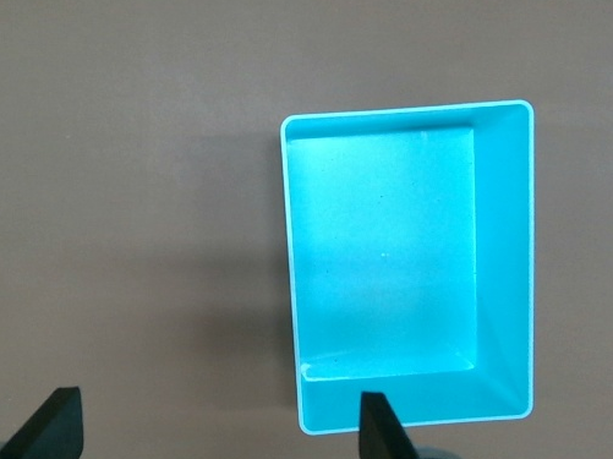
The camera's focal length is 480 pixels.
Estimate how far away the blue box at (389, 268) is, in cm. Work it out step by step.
True span ≈ 25.2 cm
Endpoints: (291, 275), (532, 260)
Span in the image = √((532 − 291)² + (275 − 260)²) = 241 px
Distance = focal length × true span / span in the image = 480 × 25.2 / 241 = 50.2 cm
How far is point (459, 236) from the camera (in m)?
0.56
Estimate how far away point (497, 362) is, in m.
0.53
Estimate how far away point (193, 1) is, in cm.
52.3
